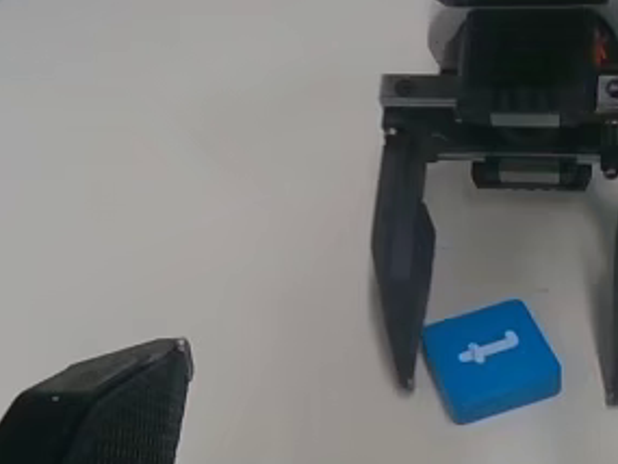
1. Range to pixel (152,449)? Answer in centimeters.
About 9.1 cm.
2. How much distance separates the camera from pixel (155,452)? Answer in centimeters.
About 9.2 cm.
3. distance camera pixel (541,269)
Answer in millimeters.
About 272 mm.
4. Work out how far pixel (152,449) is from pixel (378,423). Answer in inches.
About 6.1 in.
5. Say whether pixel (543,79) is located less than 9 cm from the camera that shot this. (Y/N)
N.
